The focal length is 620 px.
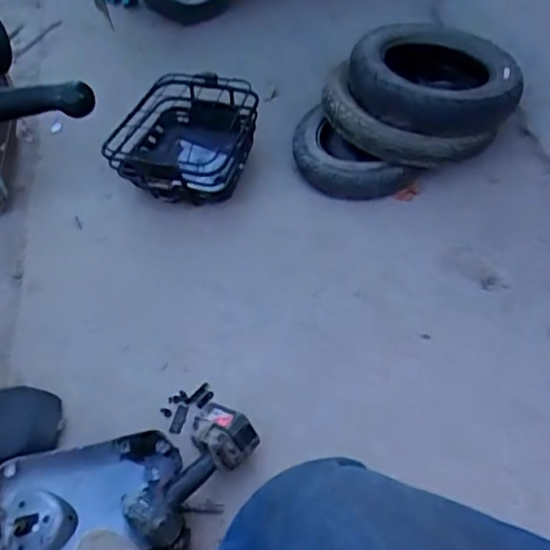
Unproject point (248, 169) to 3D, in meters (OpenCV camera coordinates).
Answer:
(-0.058, -0.230, 1.354)

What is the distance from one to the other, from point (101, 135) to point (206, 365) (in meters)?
0.662

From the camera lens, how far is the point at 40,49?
1.569m

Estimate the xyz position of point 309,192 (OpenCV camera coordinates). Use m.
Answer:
(0.075, -0.177, 1.347)

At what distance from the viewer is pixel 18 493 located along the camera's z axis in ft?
3.179

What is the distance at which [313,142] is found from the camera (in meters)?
1.330

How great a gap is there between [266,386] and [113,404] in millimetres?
285

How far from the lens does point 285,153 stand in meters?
1.367

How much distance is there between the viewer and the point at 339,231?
1330 millimetres

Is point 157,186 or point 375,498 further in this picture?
point 157,186

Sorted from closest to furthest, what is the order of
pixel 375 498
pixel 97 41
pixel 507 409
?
1. pixel 375 498
2. pixel 507 409
3. pixel 97 41

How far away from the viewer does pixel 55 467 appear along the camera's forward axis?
98.9 centimetres

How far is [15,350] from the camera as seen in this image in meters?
1.175

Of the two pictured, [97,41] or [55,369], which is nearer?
[55,369]

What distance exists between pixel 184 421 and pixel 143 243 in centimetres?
42.8

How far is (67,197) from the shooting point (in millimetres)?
1404

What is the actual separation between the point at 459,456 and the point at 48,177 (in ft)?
3.566

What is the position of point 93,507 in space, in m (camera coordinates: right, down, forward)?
(-0.296, 0.379, 1.006)

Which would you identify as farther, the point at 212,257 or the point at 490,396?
the point at 212,257

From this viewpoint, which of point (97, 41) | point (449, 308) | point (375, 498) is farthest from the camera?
point (97, 41)

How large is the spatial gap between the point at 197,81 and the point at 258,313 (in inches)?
19.82

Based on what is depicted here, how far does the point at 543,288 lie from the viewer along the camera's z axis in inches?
48.99

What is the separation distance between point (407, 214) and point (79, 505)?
2.788ft
